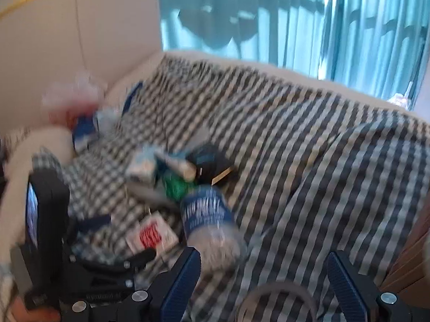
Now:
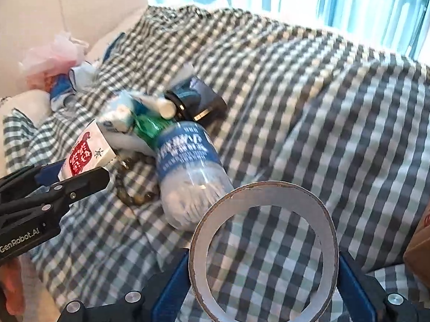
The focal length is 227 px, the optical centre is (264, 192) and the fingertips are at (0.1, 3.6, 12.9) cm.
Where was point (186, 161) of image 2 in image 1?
[208, 223]
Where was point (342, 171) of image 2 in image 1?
[332, 229]
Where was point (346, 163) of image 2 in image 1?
[335, 222]
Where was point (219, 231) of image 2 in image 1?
[233, 276]
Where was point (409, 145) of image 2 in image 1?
[390, 203]
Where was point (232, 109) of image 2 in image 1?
[243, 172]
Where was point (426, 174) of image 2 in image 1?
[402, 229]
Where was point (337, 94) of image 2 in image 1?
[330, 163]
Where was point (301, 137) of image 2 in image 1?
[299, 201]
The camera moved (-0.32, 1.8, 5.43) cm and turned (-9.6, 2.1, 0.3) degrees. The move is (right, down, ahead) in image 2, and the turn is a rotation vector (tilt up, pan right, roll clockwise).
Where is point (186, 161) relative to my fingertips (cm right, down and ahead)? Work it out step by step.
In image 1: (208, 223)
Lens distortion: too large to triangulate
Depth by eye: about 17.1 cm
Right of the camera: about -6.2 cm
Down from the camera: about -2.5 cm
Offset = (right, down, depth) - fingertips = (-6.2, -2.5, 17.1) - (0.1, 3.6, 12.9) = (-6.3, -6.1, 4.2) cm
Between the fingers? no
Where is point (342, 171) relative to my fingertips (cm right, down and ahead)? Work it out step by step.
In image 1: (332, 229)
Lens distortion: small
Without the rotation = (332, 229) rotated by (9.6, -2.1, -0.3) degrees = (322, 190)
Parallax in x = 322 - 342 = -20 px
Pixels from centre = 322 - 264 = 58 px
Depth = (focal length * move right - pixels from centre * move ahead) / parallax = (227 * (-0.32) - 58 * 5.43) / (-20) = (-72.64 - 314.94) / (-20) = -387.58 / (-20) = 19.4 cm
Right of the camera: about 7.0 cm
Down from the camera: about -1.9 cm
Offset = (right, down, depth) - fingertips = (7.0, -1.9, 19.4) - (0.1, 3.6, 12.9) = (6.9, -5.5, 6.5) cm
Between the fingers? no
